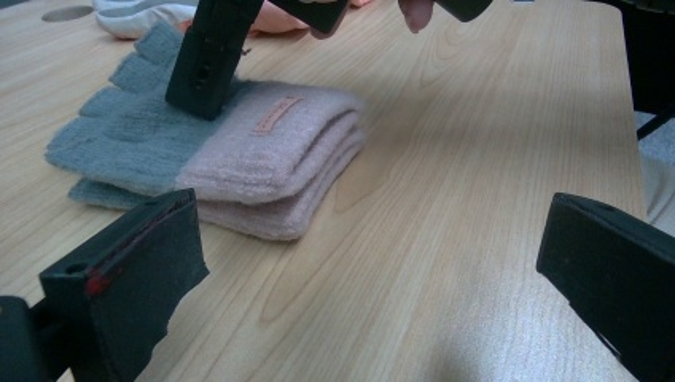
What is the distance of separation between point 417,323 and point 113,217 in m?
0.145

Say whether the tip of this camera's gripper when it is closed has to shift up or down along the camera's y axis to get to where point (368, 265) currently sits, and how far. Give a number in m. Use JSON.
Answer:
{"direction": "down", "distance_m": 0.023}

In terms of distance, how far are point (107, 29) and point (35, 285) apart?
0.254m

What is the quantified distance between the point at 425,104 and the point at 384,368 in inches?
6.62

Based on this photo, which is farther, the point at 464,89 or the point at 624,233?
the point at 464,89

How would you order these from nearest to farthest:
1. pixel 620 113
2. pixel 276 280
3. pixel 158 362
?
pixel 158 362, pixel 276 280, pixel 620 113

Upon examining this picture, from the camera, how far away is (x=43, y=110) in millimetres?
232

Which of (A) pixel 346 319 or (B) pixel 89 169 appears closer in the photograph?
(A) pixel 346 319

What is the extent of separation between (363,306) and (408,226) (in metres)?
0.044

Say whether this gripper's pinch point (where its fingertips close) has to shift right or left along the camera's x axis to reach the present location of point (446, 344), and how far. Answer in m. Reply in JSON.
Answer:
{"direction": "right", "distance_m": 0.028}

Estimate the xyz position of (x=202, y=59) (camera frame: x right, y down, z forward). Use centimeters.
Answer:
(-5.9, -5.7, 15.0)

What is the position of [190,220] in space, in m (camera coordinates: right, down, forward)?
(-0.035, 0.007, 0.083)

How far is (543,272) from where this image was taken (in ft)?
0.295

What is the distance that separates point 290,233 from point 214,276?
0.035m

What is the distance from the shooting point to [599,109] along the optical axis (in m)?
0.219

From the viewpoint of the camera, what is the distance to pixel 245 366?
0.378 feet

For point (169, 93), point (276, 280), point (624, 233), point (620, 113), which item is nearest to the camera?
point (624, 233)

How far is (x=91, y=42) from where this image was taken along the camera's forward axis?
31.3 cm

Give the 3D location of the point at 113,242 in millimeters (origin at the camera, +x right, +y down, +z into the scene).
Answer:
(-41, 9, 62)

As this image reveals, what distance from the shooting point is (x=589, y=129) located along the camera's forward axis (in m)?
0.204

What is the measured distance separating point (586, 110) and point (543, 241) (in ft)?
0.589

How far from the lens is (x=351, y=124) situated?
0.173 meters

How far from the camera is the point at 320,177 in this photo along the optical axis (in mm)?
161

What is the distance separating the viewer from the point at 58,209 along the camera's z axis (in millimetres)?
168

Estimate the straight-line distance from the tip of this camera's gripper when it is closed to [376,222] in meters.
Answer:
0.046

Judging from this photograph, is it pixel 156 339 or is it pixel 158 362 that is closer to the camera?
pixel 156 339

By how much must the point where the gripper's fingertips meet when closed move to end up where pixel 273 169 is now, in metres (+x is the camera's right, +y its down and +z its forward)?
(-0.034, -0.016, 0.018)
